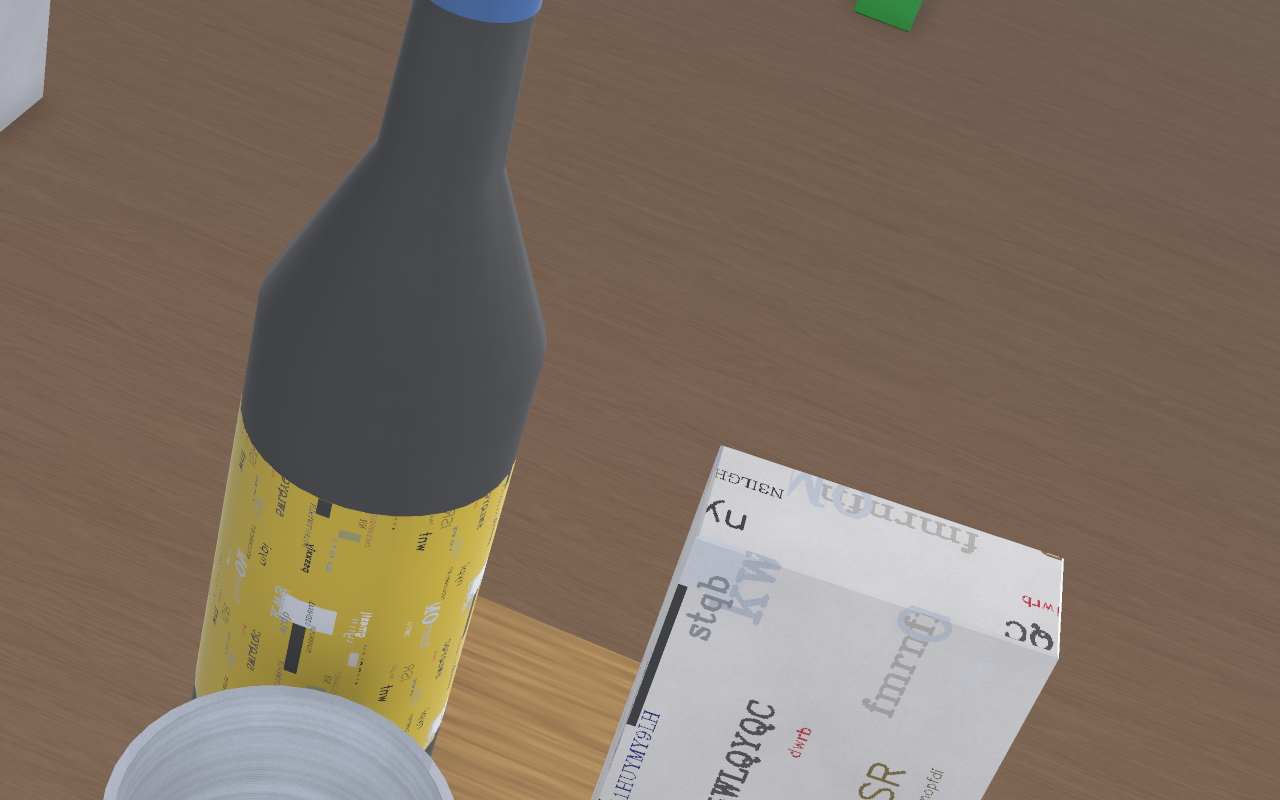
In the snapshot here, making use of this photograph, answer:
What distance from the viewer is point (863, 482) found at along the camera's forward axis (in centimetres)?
216.0

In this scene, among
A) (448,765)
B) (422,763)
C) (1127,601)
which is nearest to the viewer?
(422,763)

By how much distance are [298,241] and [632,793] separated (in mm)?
175

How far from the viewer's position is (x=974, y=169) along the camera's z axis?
2729mm

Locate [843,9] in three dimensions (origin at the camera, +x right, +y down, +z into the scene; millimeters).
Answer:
(299, -574, 2994)

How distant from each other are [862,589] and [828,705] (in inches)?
1.60

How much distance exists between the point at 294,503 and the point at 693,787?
13.2 cm

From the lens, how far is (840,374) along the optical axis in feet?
7.539

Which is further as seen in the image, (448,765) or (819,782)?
(448,765)

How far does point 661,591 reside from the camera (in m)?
1.955

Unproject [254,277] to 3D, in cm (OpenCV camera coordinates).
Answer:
(-41.0, -13.0, 216.7)

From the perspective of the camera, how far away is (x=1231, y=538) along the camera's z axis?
2246mm

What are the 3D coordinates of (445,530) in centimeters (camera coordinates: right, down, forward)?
(-5.1, 3.4, 53.8)

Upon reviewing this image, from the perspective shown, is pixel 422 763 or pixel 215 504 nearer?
pixel 422 763

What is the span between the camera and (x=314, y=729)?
1.806 ft

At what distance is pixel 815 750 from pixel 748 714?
20mm

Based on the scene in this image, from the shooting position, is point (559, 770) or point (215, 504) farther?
point (215, 504)

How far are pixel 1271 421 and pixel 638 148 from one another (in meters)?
0.841

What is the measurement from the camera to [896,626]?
0.502 metres

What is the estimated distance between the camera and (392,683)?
0.572m

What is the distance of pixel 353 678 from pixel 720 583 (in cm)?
12.0

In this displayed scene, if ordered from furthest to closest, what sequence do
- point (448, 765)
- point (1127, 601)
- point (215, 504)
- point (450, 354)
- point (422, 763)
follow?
point (1127, 601), point (215, 504), point (448, 765), point (422, 763), point (450, 354)

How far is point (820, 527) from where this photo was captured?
0.511 m
